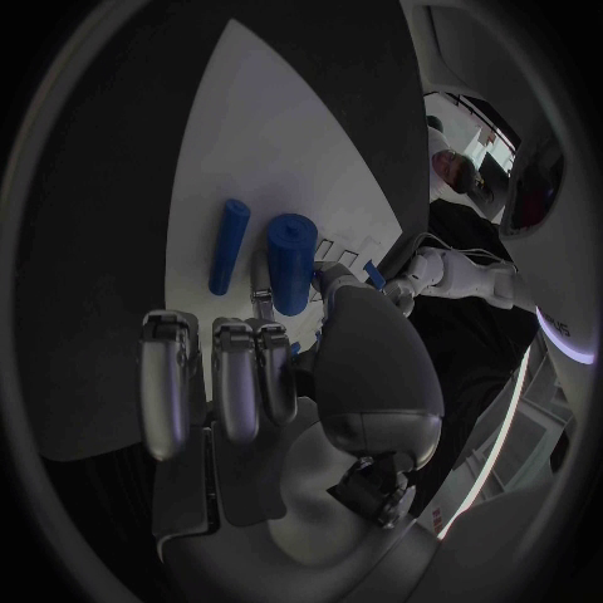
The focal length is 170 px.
* **the thick blue cylinder depth value:** 10 cm.
* **the thinner blue rod len:** 5 cm.
